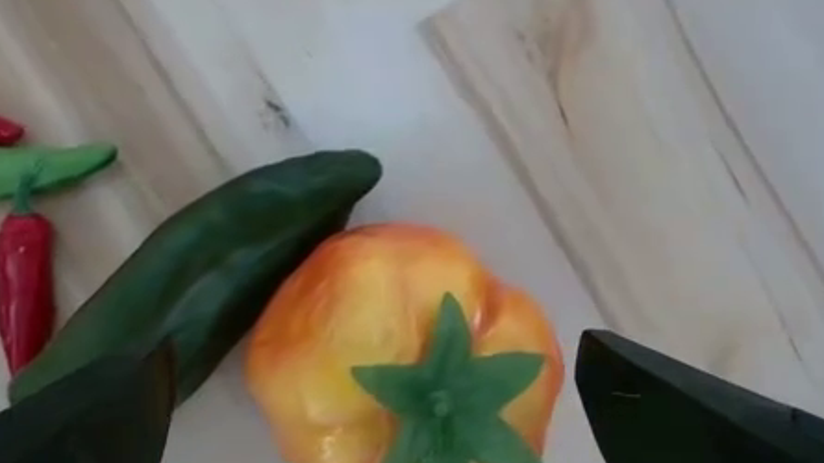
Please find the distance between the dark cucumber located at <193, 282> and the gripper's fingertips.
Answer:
76 millimeters.
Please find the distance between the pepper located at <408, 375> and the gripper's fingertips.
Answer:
24 millimeters.
